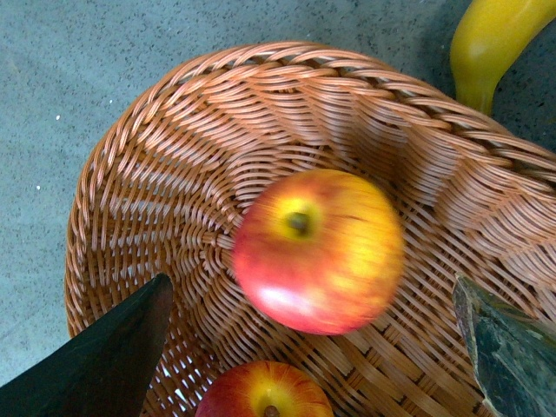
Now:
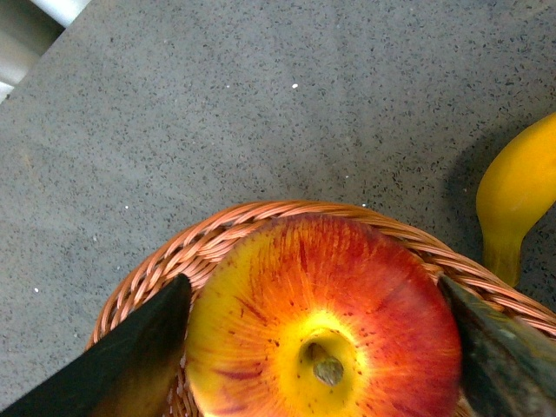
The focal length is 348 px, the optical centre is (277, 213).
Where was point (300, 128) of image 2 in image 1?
[274, 0]
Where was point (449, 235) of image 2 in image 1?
hidden
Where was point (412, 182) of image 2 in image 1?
[387, 45]
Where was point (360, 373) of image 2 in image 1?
moved
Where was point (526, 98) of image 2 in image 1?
out of view
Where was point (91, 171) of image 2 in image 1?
[74, 70]
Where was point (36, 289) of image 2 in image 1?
[35, 188]
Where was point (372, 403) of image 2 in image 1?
moved
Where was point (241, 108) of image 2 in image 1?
out of view
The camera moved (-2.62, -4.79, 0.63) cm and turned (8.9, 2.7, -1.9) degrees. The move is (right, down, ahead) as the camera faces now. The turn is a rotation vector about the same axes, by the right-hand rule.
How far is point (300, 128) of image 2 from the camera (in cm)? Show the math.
Same point in image 1: (274, 0)
Lens distortion: small
Without the rotation = (274, 0) rotated by (-8.9, -2.7, 1.9) degrees = (264, 68)
Shift in y = 68 - 128 = -60 px
Pixels from centre = 68 - 213 = -145 px
Depth = (focal length * move down - pixels from centre * move ahead) / shift = (348 * (-4.79) - (-145) * 0.63) / (-60) = (-1666.92 - (-91.35)) / (-60) = -1575.57 / (-60) = 26.3 cm
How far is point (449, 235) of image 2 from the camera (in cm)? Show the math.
Same point in image 1: hidden, so can't triangulate
Depth: about 21.0 cm
